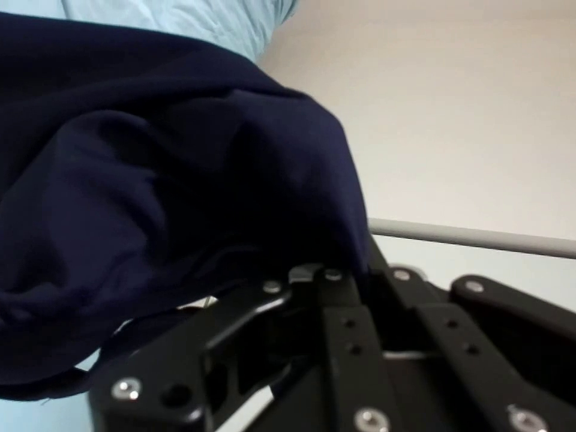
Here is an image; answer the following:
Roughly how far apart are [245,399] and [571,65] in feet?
4.935

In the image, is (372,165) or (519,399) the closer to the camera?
(519,399)

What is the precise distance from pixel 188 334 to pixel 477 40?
1625 mm

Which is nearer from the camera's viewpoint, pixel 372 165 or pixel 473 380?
pixel 473 380

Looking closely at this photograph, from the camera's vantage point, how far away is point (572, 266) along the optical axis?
1.035 m

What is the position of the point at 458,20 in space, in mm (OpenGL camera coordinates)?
(583, 673, -1546)

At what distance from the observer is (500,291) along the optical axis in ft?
0.400

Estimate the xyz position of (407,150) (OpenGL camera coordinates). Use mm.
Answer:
(365, 200, -1370)

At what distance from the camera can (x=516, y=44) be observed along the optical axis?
4.596 feet

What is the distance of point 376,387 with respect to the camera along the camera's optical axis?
78 mm

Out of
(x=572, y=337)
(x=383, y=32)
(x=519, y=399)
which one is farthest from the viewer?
(x=383, y=32)

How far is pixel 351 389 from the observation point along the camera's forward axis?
0.077 m

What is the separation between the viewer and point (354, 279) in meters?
0.133

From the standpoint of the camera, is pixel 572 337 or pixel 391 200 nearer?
pixel 572 337

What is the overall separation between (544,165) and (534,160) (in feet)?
0.097

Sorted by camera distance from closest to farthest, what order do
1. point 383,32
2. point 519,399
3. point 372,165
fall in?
point 519,399 < point 372,165 < point 383,32

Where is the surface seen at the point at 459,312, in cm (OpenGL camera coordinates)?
(4.0, -2.3, -10.6)

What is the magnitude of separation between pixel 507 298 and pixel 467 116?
1348 millimetres

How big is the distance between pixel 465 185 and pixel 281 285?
1227 millimetres

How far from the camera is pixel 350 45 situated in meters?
1.683

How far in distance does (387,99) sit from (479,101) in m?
0.282

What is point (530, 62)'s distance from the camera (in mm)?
1349

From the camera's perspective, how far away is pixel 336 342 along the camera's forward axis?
0.306 feet
